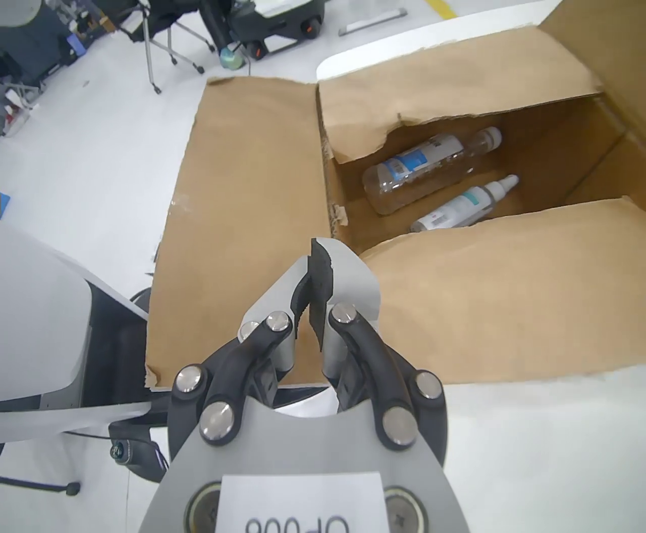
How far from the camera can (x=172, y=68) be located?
200.2 cm

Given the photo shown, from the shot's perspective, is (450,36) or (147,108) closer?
(450,36)

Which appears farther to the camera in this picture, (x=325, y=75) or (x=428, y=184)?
(x=325, y=75)

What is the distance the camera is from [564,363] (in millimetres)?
109

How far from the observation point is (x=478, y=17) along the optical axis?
457 mm

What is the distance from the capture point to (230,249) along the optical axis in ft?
0.553

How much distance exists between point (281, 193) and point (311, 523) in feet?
0.598

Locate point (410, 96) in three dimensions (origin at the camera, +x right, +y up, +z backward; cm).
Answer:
(8.6, 14.6, -20.7)

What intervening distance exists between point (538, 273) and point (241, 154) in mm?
233

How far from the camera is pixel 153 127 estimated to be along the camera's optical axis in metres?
1.738

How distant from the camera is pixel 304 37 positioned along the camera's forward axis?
5.290 feet

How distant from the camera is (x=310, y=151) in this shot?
0.216m

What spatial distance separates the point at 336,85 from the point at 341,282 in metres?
0.249

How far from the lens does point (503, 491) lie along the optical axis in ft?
0.666

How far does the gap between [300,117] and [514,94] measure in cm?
18.5

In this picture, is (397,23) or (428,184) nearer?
(428,184)

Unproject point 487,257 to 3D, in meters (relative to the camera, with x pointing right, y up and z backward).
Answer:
(0.120, 0.001, -0.161)

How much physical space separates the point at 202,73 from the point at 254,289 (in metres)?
2.404

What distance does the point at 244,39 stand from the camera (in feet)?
5.192

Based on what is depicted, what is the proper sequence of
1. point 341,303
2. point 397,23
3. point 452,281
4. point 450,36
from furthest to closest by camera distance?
point 397,23, point 450,36, point 452,281, point 341,303

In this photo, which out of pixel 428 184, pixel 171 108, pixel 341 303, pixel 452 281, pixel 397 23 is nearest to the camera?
pixel 341 303

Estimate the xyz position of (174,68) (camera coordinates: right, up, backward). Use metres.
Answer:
(-1.209, 1.660, -1.994)

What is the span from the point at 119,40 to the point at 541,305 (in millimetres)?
4479
